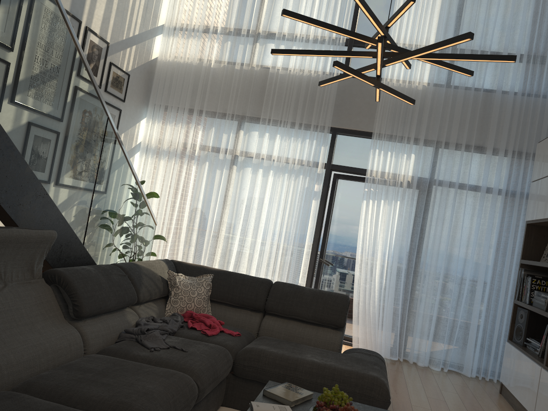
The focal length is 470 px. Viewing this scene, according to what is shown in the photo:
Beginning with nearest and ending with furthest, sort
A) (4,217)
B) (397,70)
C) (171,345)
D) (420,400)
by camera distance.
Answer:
(4,217) < (171,345) < (420,400) < (397,70)

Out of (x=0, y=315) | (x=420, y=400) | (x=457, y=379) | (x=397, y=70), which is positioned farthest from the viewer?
(x=397, y=70)

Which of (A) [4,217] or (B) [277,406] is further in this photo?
(A) [4,217]

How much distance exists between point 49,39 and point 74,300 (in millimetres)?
1441

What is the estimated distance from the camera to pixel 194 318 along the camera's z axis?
348cm

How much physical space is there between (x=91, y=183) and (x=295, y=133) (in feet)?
9.30

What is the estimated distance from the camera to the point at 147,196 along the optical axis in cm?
557

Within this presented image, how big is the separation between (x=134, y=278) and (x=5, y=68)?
1.56 m

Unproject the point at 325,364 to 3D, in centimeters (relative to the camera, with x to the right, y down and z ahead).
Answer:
(33, 101, 301)

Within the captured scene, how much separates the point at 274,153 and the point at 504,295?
298 centimetres

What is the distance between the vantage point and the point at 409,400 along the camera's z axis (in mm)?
3917

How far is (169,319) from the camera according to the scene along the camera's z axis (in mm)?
3379

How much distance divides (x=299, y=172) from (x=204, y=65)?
1.77 m

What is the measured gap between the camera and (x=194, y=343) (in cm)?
294

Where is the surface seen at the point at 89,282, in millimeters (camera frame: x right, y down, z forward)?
(-1085, 451, 2785)

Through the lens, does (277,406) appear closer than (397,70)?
Yes

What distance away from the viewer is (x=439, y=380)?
15.3 ft

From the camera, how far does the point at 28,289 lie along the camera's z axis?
2.47 metres

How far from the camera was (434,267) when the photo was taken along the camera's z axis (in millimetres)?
5098

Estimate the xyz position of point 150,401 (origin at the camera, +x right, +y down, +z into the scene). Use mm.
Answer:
(-520, 824, 1994)

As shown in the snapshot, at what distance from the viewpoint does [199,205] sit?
230 inches

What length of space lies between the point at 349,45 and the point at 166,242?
3.28 meters

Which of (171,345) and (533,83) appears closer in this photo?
(171,345)
